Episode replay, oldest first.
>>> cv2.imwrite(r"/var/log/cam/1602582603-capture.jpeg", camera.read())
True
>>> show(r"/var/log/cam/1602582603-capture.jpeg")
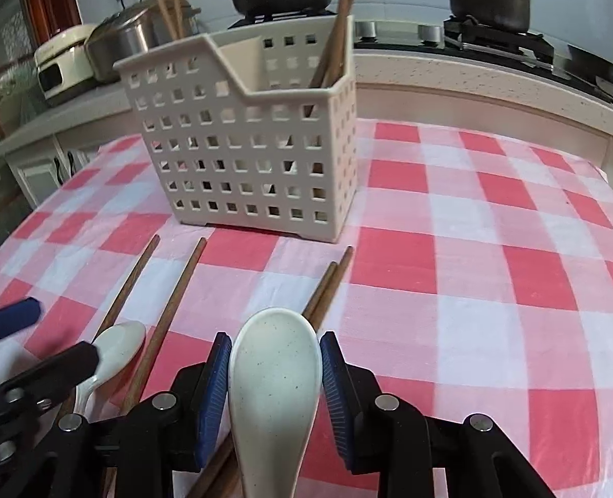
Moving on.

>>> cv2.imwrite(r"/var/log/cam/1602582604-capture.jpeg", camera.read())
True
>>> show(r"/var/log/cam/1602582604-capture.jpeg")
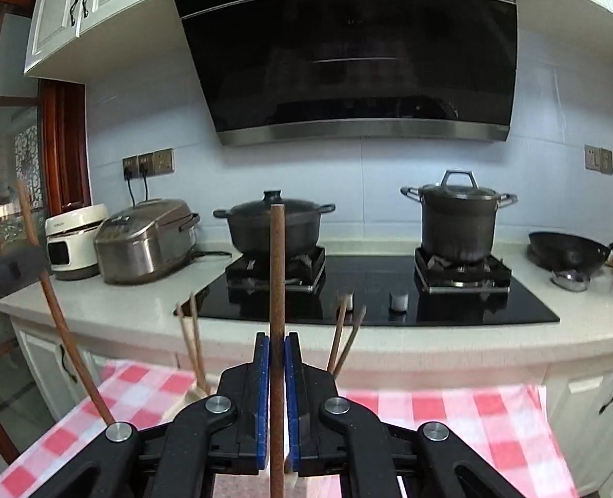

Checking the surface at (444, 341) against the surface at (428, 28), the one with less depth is the surface at (444, 341).
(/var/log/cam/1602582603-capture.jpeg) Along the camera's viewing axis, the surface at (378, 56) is 33.5 cm out.
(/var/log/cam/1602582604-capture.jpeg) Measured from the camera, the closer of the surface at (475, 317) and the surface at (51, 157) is the surface at (475, 317).
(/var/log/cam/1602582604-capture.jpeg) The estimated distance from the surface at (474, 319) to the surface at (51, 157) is 160.1 cm.
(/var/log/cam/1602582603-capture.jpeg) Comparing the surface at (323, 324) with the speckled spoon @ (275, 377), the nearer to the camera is the speckled spoon @ (275, 377).
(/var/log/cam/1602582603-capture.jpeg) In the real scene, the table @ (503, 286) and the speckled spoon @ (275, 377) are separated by 16.0 cm, point to point.
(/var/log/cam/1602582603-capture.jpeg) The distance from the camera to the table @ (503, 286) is 17.9 cm.
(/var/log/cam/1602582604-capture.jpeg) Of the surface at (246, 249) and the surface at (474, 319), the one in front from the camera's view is the surface at (474, 319).
